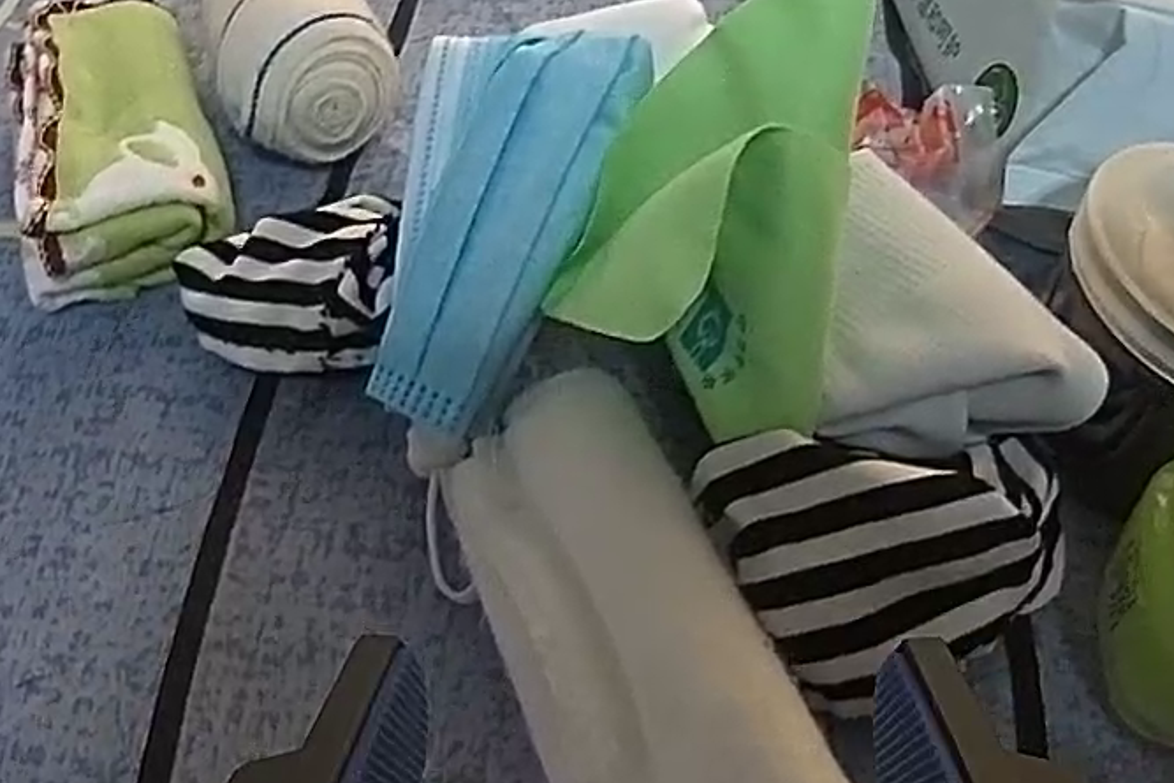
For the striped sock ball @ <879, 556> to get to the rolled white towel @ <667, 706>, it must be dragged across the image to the left.
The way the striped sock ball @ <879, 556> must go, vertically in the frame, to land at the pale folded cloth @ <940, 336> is up.
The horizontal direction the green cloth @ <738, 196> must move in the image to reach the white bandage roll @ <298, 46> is left.
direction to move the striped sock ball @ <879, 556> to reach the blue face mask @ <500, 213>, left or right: left
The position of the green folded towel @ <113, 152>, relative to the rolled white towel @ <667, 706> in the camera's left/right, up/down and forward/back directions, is 135 mm to the left, 110 mm up and 74 mm forward.
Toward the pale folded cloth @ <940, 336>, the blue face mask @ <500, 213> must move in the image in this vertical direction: down.
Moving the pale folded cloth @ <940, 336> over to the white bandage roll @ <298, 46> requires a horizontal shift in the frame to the left.
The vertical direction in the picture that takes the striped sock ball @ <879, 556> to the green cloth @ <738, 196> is up.
